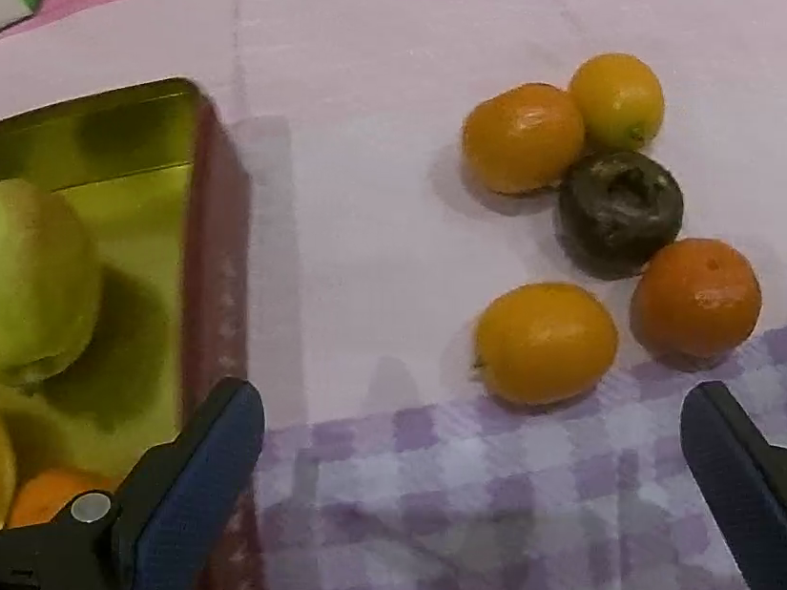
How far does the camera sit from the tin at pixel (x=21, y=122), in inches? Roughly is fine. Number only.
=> 7
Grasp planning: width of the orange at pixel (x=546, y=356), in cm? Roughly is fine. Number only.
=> 4
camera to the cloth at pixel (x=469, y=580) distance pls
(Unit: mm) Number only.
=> 145
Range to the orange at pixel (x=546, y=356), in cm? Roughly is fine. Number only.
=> 15
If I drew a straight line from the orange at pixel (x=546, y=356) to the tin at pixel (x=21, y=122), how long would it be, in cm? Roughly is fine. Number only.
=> 21
